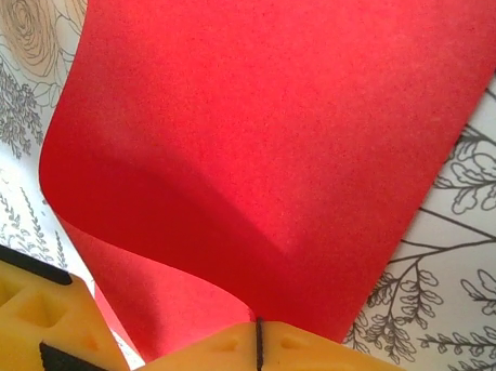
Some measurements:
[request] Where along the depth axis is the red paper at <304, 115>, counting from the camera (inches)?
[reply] 3.1
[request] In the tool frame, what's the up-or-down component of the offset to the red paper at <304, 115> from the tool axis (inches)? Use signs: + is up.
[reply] 1.9
